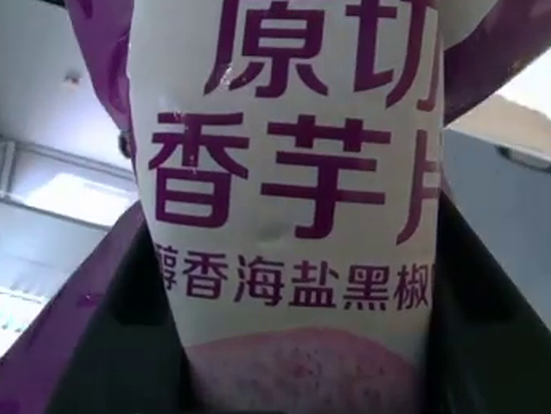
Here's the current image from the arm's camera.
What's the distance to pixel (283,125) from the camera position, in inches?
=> 2.8 in
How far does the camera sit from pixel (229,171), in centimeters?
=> 7.2 cm
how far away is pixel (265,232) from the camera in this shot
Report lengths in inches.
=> 2.9 in
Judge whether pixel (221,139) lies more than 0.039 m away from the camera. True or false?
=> true
